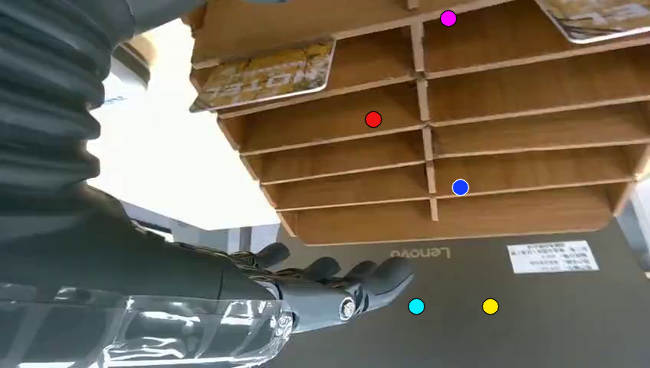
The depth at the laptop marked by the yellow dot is 29.3 centimeters.
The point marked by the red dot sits 17.1 centimeters from the camera.
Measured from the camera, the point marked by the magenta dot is 15.3 centimeters away.
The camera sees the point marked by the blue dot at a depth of 19.3 centimeters.
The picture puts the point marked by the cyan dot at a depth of 31.3 centimeters.
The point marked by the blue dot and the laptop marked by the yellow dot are 16.1 centimeters apart.
